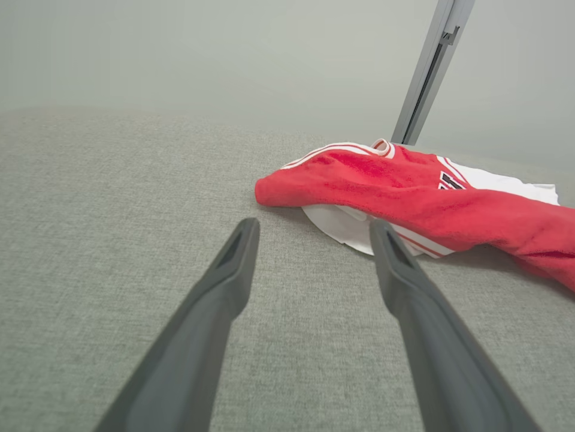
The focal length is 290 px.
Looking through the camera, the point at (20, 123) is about 34cm away.
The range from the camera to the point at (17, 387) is 13cm.
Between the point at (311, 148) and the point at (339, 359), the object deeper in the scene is the point at (311, 148).
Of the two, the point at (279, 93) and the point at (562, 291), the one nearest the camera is the point at (562, 291).
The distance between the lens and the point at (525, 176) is 35cm.
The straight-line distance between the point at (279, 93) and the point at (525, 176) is 50cm.
